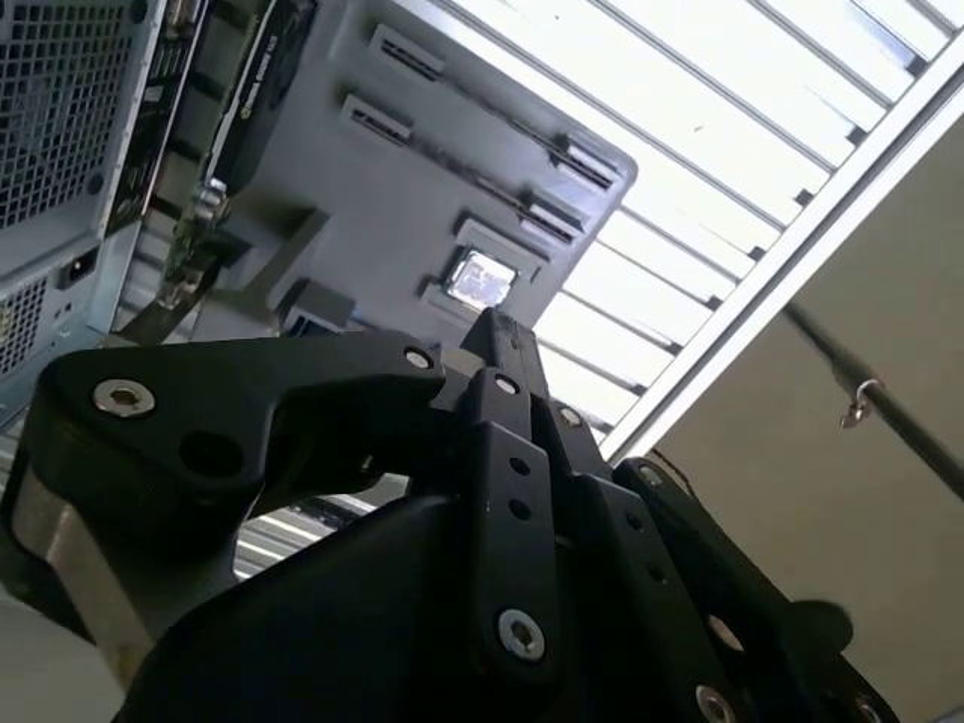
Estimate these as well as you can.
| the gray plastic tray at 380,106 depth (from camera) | 316 millimetres |
